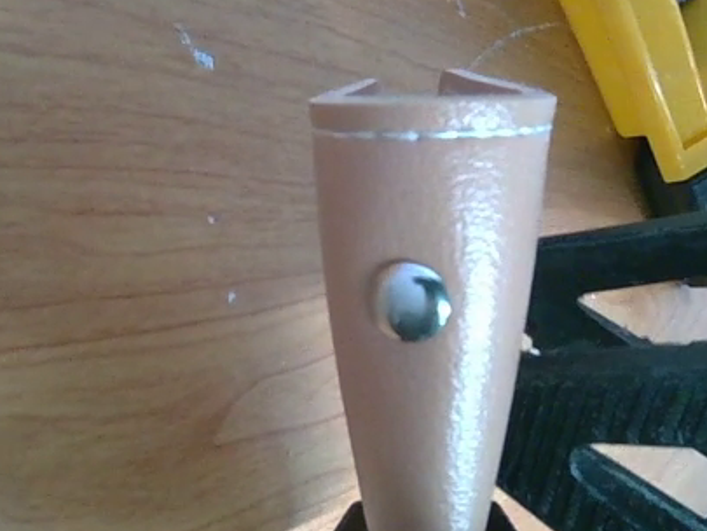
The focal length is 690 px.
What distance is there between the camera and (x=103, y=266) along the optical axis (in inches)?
5.02

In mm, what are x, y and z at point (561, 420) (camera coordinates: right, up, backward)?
(25, -19, -79)

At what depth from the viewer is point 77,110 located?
0.126 m

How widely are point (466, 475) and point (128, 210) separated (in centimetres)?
9.2

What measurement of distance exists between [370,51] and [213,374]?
0.097 metres

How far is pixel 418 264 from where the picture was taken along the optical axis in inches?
2.13

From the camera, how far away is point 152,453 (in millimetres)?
132

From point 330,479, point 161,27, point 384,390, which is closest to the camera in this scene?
point 384,390

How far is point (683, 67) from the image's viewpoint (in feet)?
0.849

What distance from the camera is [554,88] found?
26.7cm

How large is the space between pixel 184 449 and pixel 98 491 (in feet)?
0.059

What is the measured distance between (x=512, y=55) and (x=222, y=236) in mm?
146

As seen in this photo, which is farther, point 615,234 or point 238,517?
point 238,517

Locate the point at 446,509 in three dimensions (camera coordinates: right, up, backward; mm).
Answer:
(9, -23, -63)

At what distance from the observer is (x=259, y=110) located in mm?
157

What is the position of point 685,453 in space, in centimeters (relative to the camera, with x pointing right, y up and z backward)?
(18.7, -10.6, -36.6)

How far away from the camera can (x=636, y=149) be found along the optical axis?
1.085ft

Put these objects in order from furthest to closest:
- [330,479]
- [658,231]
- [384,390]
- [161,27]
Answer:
[330,479], [161,27], [658,231], [384,390]

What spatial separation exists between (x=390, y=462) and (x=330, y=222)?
23mm

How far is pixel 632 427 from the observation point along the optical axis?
75 millimetres

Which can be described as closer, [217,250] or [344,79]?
[217,250]

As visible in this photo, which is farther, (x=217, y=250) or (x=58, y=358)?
(x=217, y=250)

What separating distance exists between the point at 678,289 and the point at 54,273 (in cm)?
34.4
